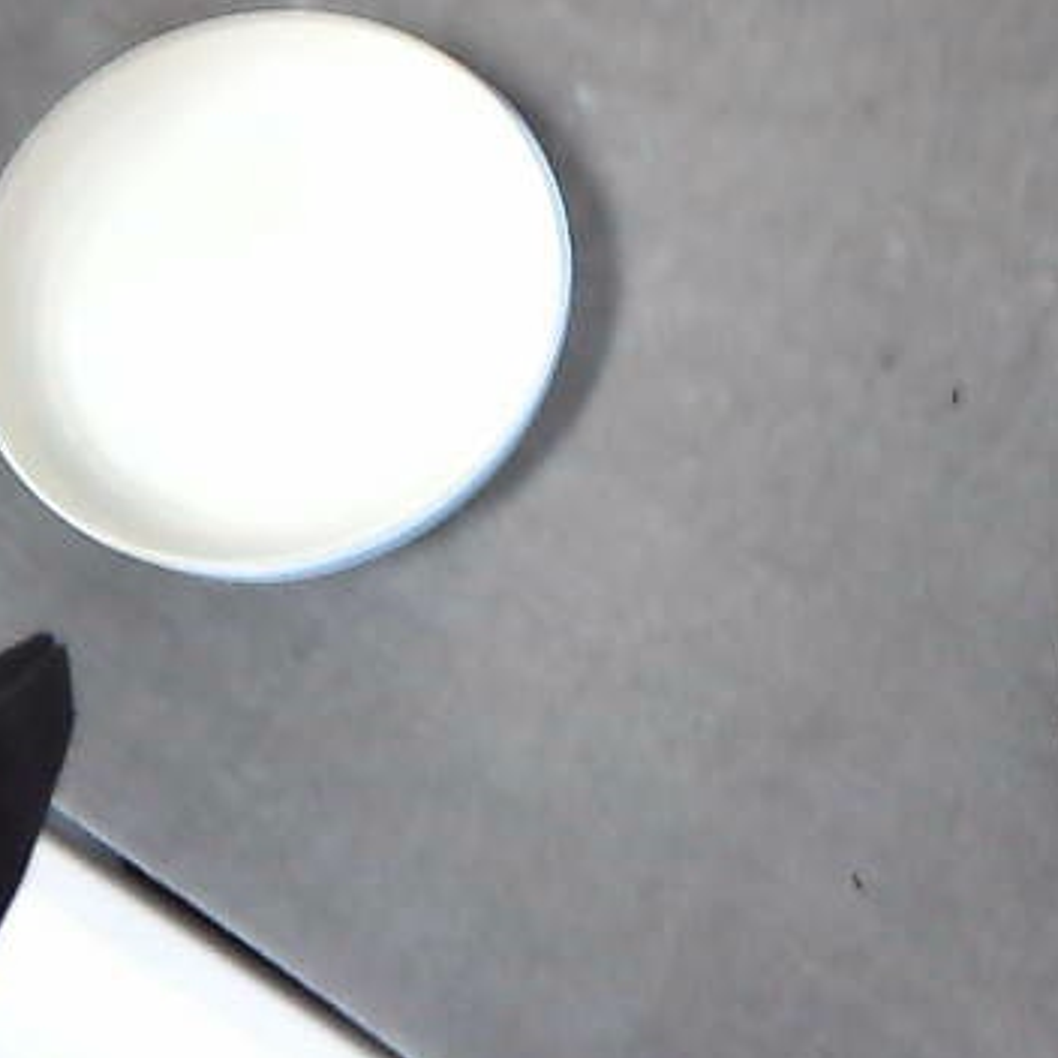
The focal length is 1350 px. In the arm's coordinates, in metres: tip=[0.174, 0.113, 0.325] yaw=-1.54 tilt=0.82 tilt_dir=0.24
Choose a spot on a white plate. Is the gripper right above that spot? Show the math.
White plate: pixel (266, 281)
Where the gripper would land: (782, 880)
Gap right in the image ≈ -0.167 m
Gap up in the image ≈ 0.194 m
Image right, in the arm's axes = (cos(yaw), sin(yaw)) = (cos(-1.54), sin(-1.54)) = (0.031, -1.000)
Image up, in the arm's axes = (-sin(yaw), cos(yaw)) = (1.000, 0.031)
Move = gap right · image right + gap up · image up = -0.167 · (0.031, -1.000) + 0.194 · (1.000, 0.031) = (0.189, 0.173) m
Goal = tip + move = (0.174, 0.113) + (0.189, 0.173) = (0.363, 0.286) m
Distance to move = √(0.189² + 0.173²) = 0.256 m
Lined up (within 0.02 m)? 0.256 ≥ 0.02, so no
